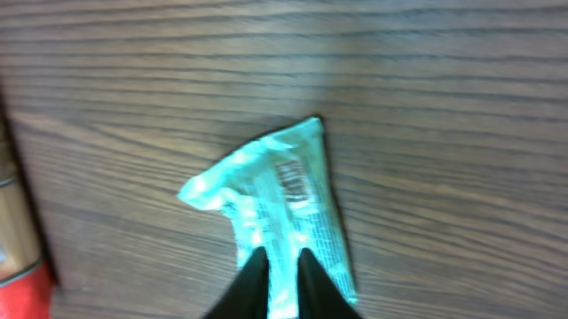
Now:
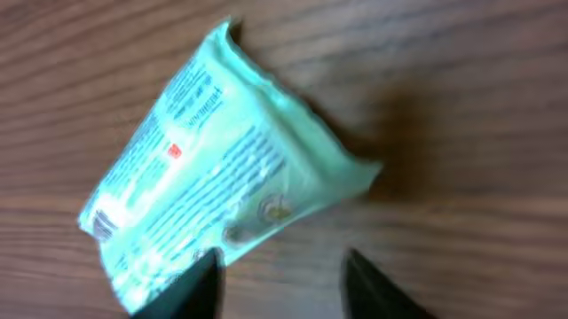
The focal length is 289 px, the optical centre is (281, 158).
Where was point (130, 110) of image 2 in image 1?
[319, 92]
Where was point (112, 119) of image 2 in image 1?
[297, 95]
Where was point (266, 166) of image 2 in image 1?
moved
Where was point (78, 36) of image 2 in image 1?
[289, 15]
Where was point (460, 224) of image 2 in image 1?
[549, 228]
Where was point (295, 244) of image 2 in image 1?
[422, 220]
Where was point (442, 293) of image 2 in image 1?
[515, 268]
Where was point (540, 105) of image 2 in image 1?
out of view
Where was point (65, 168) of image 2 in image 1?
[230, 125]
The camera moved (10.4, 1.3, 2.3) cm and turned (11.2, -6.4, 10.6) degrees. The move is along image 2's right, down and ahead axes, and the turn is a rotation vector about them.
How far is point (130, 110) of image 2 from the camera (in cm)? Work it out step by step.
In image 1: (319, 92)
Lens distortion: small
With the camera's turn undone = (319, 92) rotated by (-11.2, 6.4, -10.6) degrees = (343, 140)
Parallax in x = 343 - 130 = 213 px
Pixels from centre = 343 - 281 = 62 px
Depth = (focal length * move right - pixels from centre * move ahead) / parallax = (289 * 10.4 - 62 * 2.3) / 213 = (3005.6 - 142.6) / 213 = 2863 / 213 = 13.4 cm
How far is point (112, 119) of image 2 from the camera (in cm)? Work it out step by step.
In image 1: (297, 95)
Lens distortion: small
With the camera's turn undone = (297, 95) rotated by (-11.2, 6.4, -10.6) degrees = (322, 147)
Parallax in x = 322 - 112 = 210 px
Pixels from centre = 322 - 281 = 41 px
Depth = (focal length * move right - pixels from centre * move ahead) / parallax = (289 * 10.4 - 41 * 2.3) / 210 = (3005.6 - 94.3) / 210 = 2911.3 / 210 = 13.9 cm
